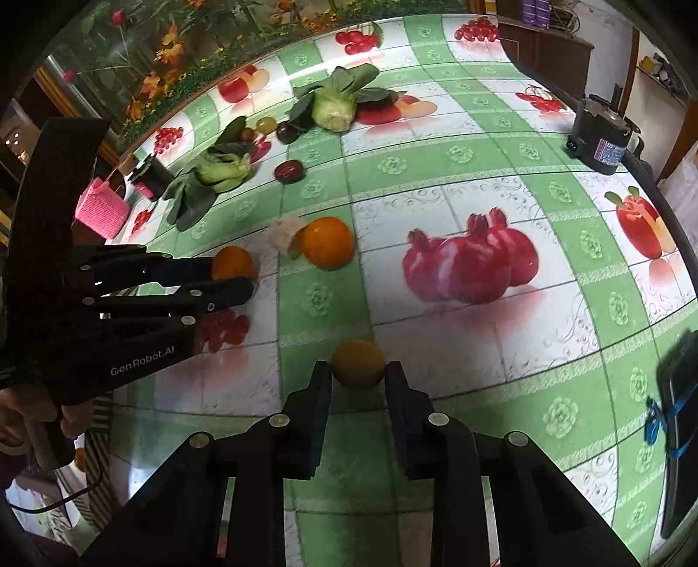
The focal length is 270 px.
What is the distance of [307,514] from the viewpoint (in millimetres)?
116

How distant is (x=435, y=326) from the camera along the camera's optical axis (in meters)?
0.142

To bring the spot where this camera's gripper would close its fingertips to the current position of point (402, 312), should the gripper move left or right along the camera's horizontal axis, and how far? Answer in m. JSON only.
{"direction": "right", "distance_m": 0.025}

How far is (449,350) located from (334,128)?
0.222m

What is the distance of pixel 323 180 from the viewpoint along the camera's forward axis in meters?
0.209

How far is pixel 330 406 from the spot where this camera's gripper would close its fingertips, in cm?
2.9

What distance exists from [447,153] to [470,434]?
20.8 cm

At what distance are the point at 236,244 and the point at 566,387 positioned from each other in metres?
0.256

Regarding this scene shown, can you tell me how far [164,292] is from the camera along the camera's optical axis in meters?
0.210

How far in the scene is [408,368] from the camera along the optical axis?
0.138m

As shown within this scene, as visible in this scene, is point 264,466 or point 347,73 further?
point 347,73

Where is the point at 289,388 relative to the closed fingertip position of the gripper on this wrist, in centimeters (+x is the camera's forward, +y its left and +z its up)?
(2.0, 4.0, -1.5)

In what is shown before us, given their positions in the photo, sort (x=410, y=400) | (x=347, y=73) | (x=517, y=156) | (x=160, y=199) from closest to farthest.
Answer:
(x=410, y=400)
(x=517, y=156)
(x=347, y=73)
(x=160, y=199)

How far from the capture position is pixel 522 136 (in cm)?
18.1

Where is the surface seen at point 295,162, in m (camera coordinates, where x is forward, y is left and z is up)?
(0.204, 0.052, 0.117)

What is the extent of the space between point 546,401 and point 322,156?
0.846 feet

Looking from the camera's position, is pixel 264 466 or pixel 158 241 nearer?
pixel 264 466

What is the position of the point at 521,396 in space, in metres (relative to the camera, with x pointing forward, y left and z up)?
(0.115, -0.087, -0.050)

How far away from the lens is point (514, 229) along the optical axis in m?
0.150

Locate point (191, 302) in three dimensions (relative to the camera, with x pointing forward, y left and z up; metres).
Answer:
(0.117, 0.083, -0.001)

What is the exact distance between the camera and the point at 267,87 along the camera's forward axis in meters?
0.308

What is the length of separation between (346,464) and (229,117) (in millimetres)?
484

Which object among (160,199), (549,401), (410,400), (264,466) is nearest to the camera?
(264,466)

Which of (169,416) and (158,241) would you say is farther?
(158,241)

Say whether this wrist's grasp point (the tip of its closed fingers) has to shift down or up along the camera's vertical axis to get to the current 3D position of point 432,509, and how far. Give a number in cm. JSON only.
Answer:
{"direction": "down", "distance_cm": 7.1}

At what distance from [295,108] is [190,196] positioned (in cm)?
14.4

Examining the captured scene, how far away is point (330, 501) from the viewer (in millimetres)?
117
